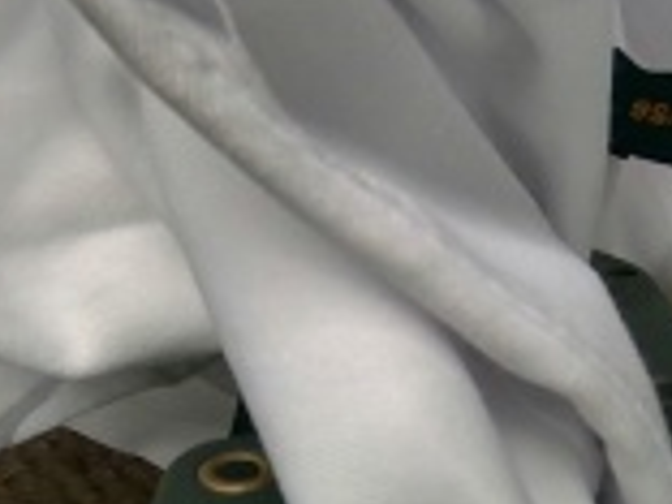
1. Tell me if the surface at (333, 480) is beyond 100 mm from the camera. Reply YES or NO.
NO
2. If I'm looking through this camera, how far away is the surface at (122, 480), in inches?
Its depth is about 13.3 in.
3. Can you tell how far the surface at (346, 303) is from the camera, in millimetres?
75 mm from the camera.
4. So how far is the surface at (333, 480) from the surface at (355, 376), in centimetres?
0.8 cm
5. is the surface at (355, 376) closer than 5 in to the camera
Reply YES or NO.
YES
